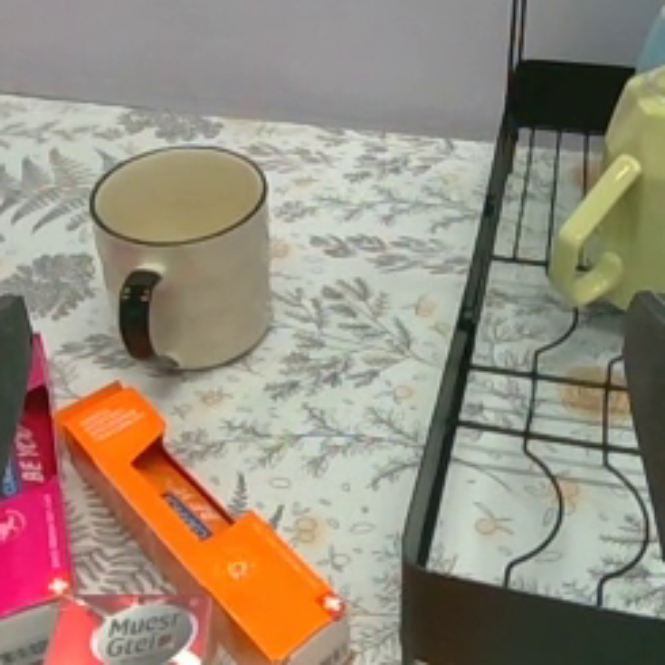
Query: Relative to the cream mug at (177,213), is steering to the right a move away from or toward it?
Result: Away from.
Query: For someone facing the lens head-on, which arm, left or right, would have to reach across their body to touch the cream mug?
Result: Left.
